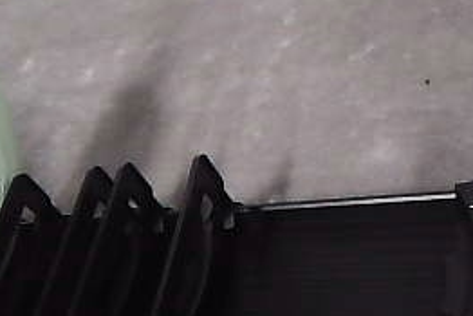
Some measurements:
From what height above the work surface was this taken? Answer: around 38.9cm
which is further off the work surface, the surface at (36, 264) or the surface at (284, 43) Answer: the surface at (36, 264)
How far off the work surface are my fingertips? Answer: around 28.2cm
